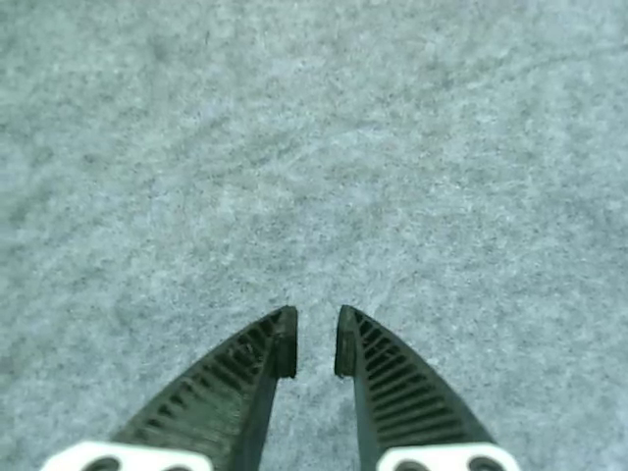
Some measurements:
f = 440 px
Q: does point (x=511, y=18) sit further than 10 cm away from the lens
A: yes
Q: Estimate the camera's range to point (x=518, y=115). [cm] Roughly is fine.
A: About 17 cm from the camera.
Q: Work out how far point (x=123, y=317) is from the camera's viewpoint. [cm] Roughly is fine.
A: Its depth is about 16 cm.
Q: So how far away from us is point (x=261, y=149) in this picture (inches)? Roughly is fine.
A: I'd say 7 in.
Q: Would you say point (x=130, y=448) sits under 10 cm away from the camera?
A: yes
